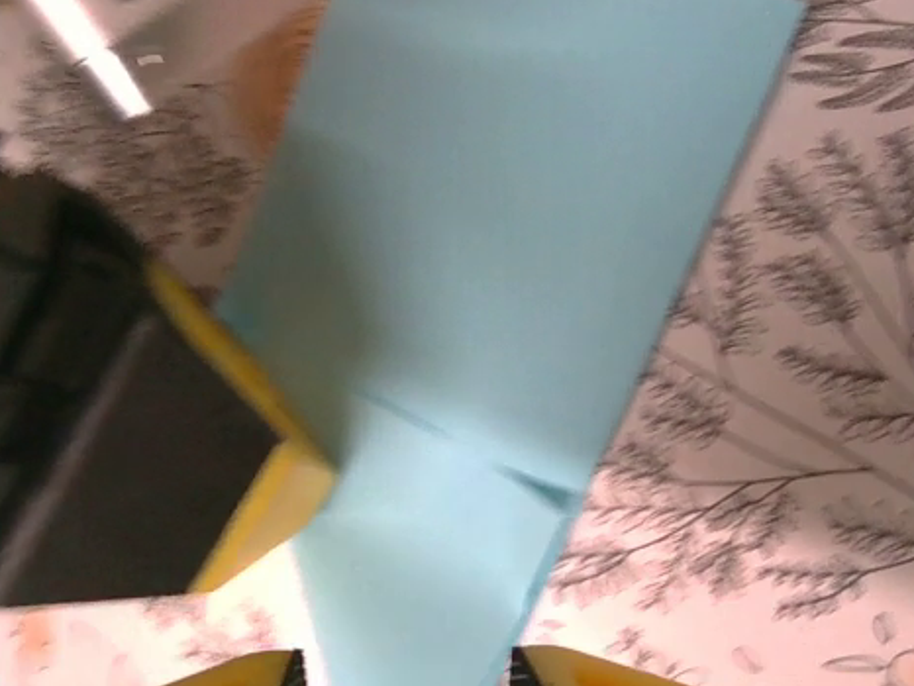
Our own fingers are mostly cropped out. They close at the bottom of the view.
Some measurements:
In tool coordinates, the vertical delta from the gripper's pointing axis to the paper seen at <475, 236> is 3.3 cm up.
With respect to the fingers, the paper seen at <475, 236> is located on the right.
Along where the gripper points, the separation between its tips and the paper seen at <475, 236> is 9.3 cm.
